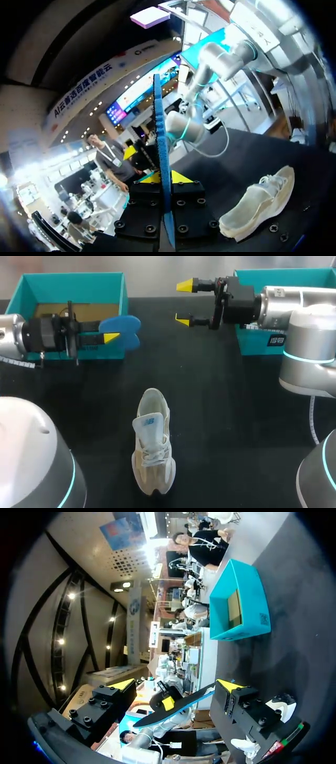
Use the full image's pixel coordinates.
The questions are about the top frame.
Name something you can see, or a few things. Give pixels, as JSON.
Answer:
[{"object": "insole", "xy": [161, 152]}]

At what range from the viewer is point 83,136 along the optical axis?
6.256 meters

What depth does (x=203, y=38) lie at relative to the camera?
4.090 ft

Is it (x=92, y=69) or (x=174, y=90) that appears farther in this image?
(x=174, y=90)

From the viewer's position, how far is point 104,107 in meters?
6.428

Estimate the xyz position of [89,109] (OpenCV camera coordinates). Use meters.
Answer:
(-4.619, -1.128, 5.342)

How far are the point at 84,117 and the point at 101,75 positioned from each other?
9.331 ft

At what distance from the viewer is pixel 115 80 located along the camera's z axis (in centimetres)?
473.8

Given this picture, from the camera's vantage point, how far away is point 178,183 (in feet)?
0.277

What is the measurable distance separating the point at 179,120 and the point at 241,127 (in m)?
2.335

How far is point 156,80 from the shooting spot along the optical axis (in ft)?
0.301

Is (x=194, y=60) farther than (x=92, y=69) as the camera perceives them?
No

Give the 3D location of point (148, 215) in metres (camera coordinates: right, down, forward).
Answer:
(-0.012, 0.056, 0.055)

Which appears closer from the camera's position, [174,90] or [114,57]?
[114,57]

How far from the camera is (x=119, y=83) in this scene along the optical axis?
562.2 cm

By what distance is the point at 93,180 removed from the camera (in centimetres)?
437.2

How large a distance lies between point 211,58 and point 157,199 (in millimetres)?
502

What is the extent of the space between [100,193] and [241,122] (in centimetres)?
312.8
